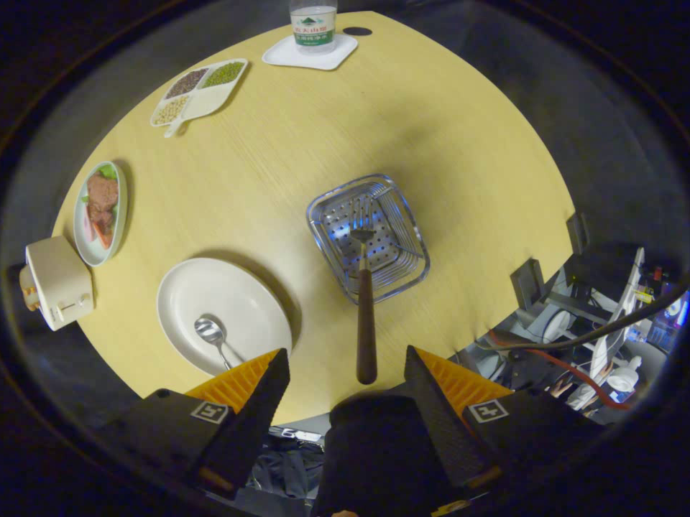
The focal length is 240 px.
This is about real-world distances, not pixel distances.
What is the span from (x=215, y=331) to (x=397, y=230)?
0.945 feet

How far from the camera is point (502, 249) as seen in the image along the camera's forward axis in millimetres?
275

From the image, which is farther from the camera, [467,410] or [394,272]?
[394,272]

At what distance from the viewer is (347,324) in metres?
0.292

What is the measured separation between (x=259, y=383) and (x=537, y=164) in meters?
0.457

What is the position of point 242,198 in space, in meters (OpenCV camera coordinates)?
(-0.132, -0.089, 0.275)

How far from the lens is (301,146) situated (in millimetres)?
267

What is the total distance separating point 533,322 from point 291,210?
1.453m

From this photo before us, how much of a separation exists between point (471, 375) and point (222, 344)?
32.3cm

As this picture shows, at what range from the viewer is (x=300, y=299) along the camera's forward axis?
0.952ft

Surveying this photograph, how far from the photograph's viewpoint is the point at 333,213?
0.268m

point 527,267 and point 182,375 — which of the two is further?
point 182,375

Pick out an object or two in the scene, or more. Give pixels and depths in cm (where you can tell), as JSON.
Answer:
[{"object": "cream toaster-like box", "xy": [57, 283]}, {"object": "round wooden table", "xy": [334, 129], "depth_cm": 26.3}, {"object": "wire cutlery holder", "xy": [328, 237]}, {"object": "fork", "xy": [364, 316]}, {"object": "water bottle", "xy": [315, 24]}, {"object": "white plate", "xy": [227, 288], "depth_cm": 27.6}]

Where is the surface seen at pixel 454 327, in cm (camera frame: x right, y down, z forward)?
(15.1, 10.8, 28.9)

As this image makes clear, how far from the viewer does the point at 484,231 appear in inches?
10.73

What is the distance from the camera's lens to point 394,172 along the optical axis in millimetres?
268

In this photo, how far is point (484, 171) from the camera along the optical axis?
26.2 cm
